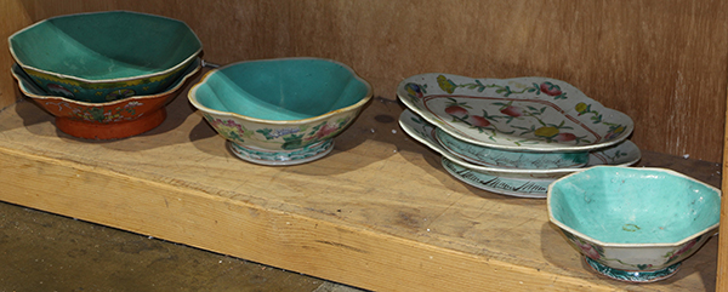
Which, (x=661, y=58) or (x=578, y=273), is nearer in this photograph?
(x=578, y=273)

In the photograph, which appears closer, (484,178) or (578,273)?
(578,273)

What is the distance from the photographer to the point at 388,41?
1.34 metres

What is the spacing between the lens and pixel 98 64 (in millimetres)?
1357

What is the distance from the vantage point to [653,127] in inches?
46.1

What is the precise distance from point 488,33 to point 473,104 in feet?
0.43

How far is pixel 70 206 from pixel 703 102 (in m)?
0.99

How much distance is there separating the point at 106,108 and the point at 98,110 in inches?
0.5

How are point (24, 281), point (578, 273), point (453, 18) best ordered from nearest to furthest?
point (578, 273) → point (24, 281) → point (453, 18)

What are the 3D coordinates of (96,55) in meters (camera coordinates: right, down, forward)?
(-0.50, -0.17, 1.38)

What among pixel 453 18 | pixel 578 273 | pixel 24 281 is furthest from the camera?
pixel 453 18

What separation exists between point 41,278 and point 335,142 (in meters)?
0.49

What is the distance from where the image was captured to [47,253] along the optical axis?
1104mm

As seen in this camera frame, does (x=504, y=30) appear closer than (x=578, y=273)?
No

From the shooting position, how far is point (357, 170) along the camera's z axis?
112 centimetres

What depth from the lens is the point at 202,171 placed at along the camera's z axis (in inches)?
43.8

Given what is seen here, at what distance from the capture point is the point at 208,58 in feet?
4.98

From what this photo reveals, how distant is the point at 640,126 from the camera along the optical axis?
1.18 meters

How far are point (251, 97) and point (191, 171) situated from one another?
0.21 meters

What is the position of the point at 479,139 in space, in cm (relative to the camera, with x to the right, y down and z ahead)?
(17, -1, 110)

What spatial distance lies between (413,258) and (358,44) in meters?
0.55

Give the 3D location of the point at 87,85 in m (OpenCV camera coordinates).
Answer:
(-0.42, -0.09, 1.13)

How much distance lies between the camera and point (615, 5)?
112 centimetres
